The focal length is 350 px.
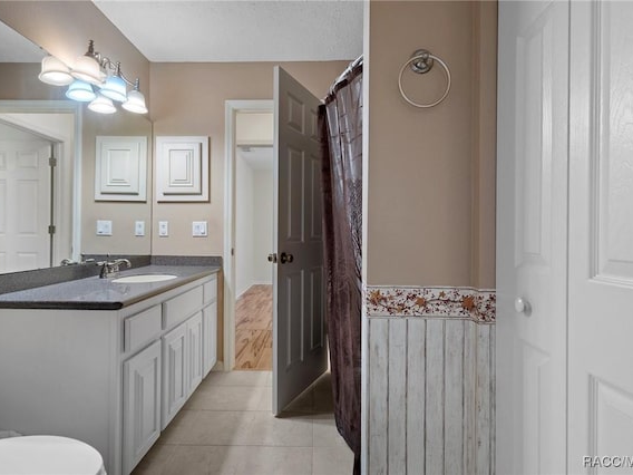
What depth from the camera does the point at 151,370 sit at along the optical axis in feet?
5.15

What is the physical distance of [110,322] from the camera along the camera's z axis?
1.32 metres

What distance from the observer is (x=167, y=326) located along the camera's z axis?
1.75 metres

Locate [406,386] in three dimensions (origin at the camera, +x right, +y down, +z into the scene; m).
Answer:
(0.30, 0.51, 1.18)

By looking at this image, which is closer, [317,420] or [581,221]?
[581,221]

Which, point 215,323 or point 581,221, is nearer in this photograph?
point 581,221

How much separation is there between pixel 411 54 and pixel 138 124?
2133 millimetres

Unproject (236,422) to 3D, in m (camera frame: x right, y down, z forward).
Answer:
(-0.46, 1.06, 1.98)

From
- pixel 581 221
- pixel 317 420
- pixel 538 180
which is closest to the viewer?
pixel 581 221

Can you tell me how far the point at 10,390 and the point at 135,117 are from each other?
187 cm

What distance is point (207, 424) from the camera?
1952 millimetres

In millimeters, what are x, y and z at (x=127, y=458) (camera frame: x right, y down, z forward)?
(-763, 893, 1378)

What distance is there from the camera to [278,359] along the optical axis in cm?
201

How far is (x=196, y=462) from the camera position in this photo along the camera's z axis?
1.64 metres

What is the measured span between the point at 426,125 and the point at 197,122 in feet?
6.82

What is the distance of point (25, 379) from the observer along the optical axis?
1.32 metres

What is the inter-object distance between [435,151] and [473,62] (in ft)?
1.03

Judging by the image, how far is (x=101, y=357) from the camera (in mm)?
1312

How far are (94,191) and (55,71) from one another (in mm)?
680

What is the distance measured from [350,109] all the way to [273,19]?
992 millimetres

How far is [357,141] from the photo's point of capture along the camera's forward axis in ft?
5.31

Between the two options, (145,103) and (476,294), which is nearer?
(476,294)

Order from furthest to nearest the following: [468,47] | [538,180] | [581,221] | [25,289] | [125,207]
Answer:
1. [125,207]
2. [25,289]
3. [468,47]
4. [538,180]
5. [581,221]
